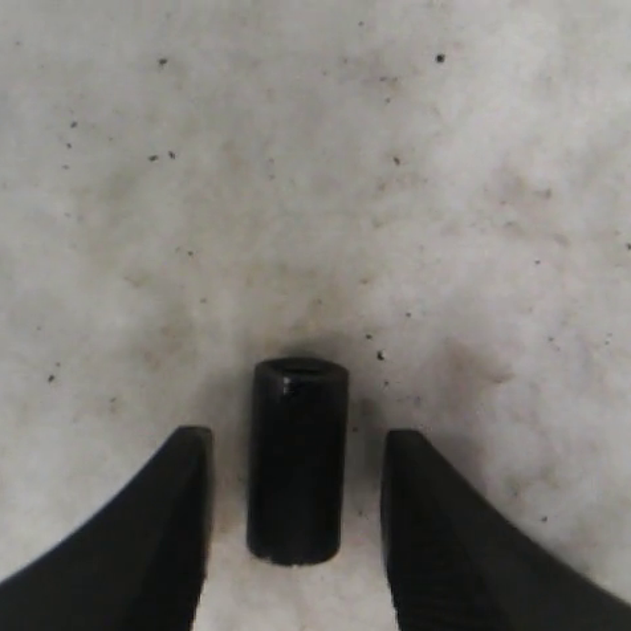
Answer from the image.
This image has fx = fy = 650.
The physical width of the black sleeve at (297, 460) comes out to 18 mm.
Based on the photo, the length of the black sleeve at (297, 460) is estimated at 38 mm.
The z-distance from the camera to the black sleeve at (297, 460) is 120 mm.
